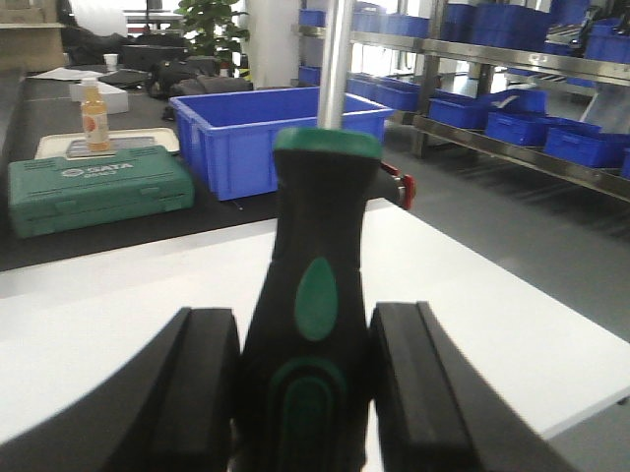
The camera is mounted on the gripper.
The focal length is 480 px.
The distance between the lens and the spot at (30, 337) is 28 inches.
The distance between the lens and the spot at (421, 347) is 4 inches.
The distance between the lens and the spot at (230, 203) is 43 inches.
